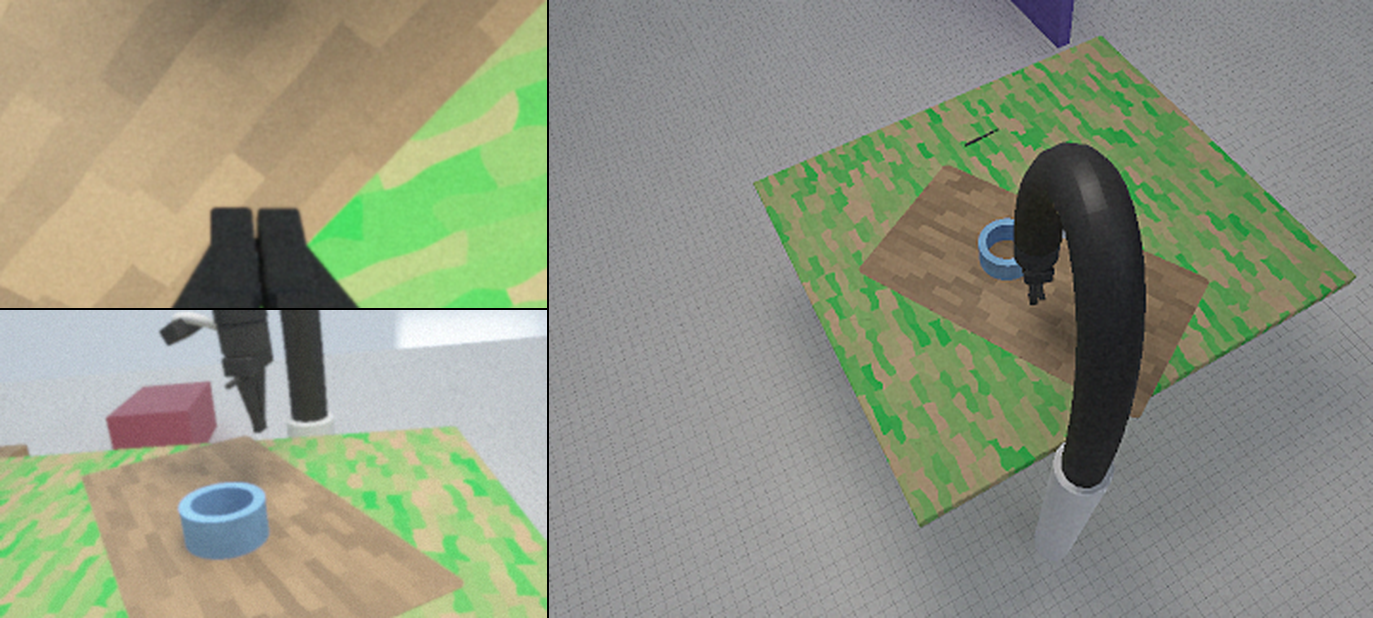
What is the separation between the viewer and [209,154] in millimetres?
241

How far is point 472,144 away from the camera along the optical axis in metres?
0.257

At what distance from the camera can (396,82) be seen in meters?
0.241

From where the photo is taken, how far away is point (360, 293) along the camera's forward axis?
0.279m

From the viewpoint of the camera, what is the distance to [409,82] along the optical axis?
24.2 cm

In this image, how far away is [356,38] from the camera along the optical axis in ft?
0.759
